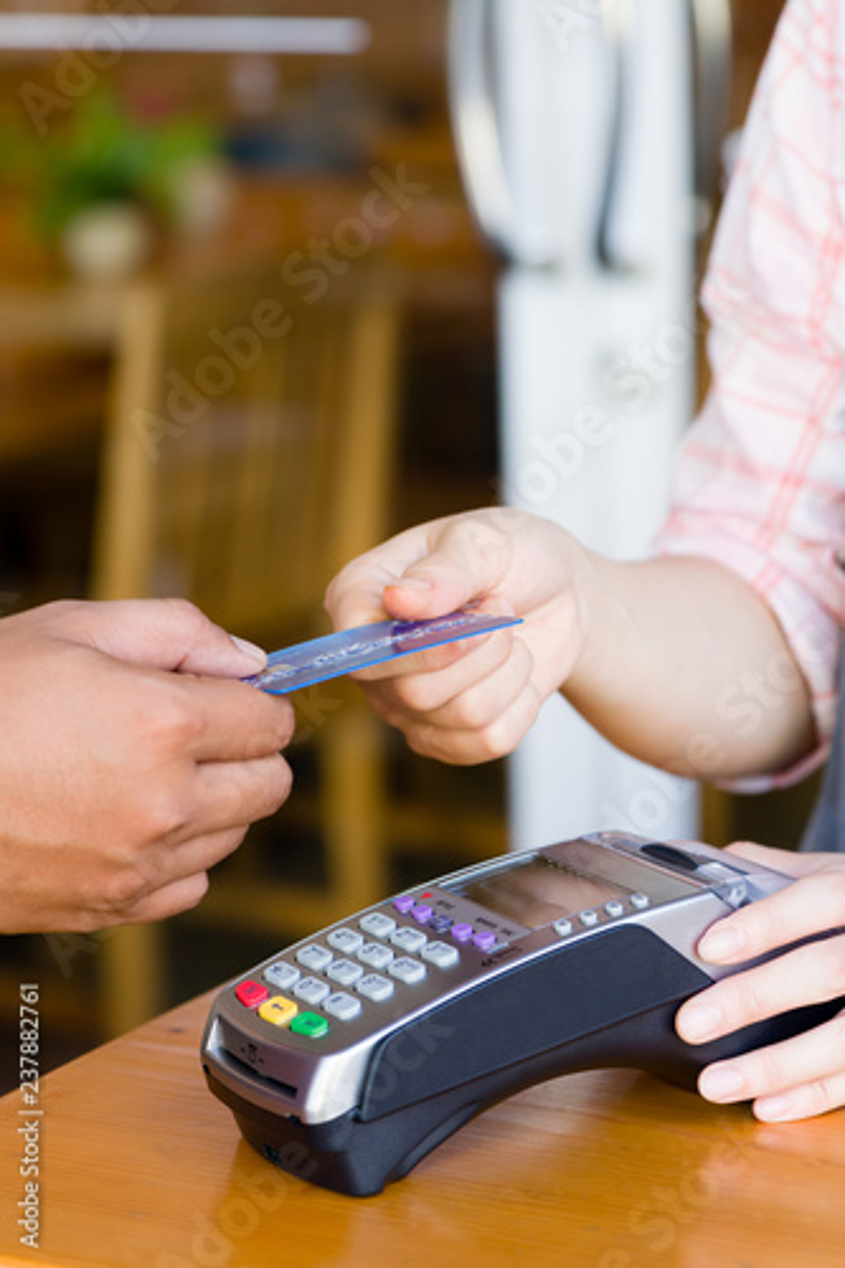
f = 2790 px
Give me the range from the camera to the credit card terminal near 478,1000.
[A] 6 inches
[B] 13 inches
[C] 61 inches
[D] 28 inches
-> [D] 28 inches
